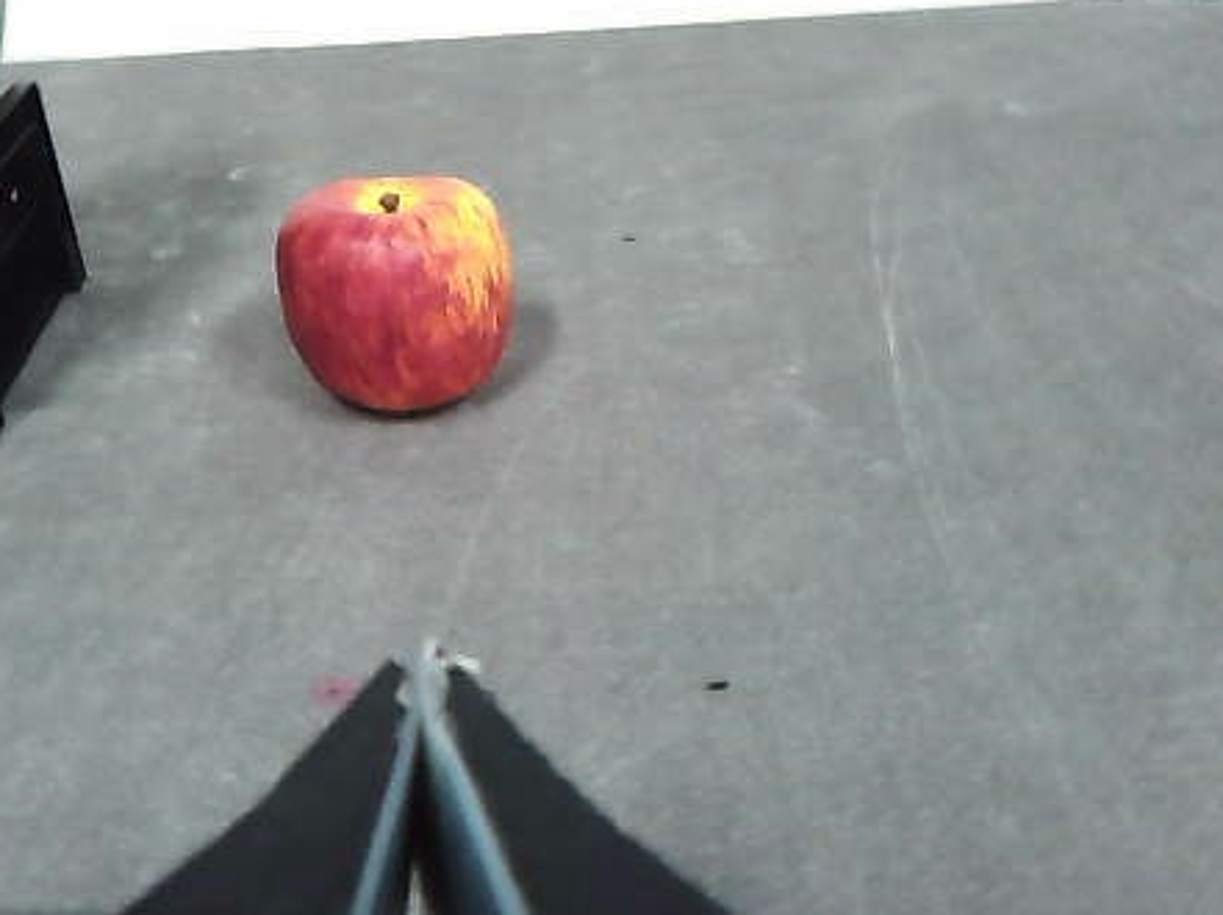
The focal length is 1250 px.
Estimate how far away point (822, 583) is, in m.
0.31
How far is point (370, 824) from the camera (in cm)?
9.2
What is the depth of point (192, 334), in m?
0.45
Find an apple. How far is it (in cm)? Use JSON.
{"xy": [392, 262], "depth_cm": 35.7}
